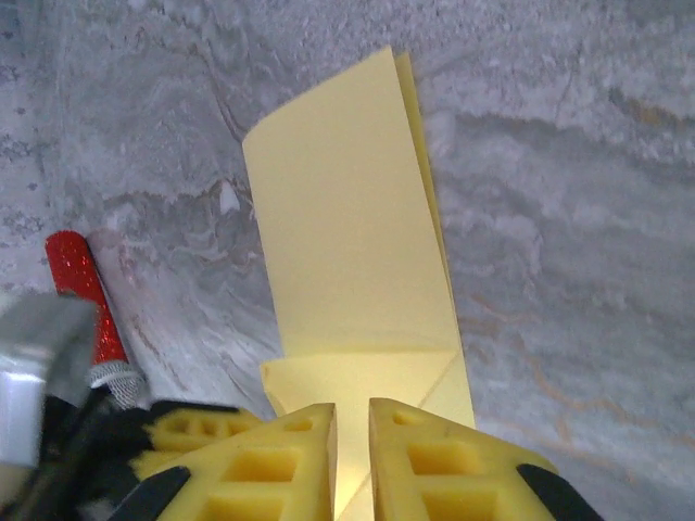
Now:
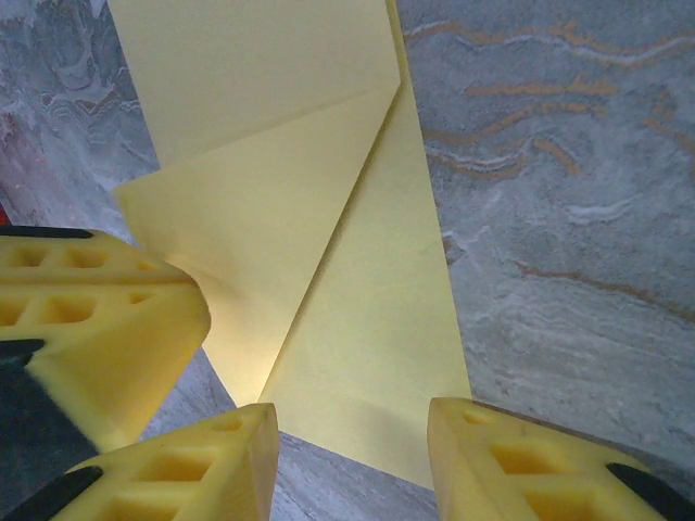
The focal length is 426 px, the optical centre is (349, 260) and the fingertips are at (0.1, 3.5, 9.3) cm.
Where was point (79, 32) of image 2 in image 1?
[208, 217]
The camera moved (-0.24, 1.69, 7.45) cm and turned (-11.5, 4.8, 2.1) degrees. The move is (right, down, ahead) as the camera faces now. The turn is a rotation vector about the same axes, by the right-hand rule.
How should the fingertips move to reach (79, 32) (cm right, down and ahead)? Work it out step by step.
In image 1: (208, 217)
Lens distortion: small
Without the rotation = (208, 217) rotated by (11.5, -4.8, -2.1) degrees = (157, 131)
Shift in y = 131 - 32 = 99 px
Pixels from centre = 131 - 260 = -129 px
Depth = (focal length * move down - pixels from centre * move ahead) / shift = (426 * 1.69 - (-129) * 7.45) / 99 = (719.94 - (-961.05)) / 99 = 1680.99 / 99 = 17.0 cm
Right of the camera ≈ -10.9 cm
Down from the camera ≈ -9.3 cm
Offset = (right, down, depth) - fingertips = (-10.9, -9.3, 17.0) - (0.1, 3.5, 9.3) = (-11.0, -12.8, 7.7) cm
Would closing now pinch that exact spot? no
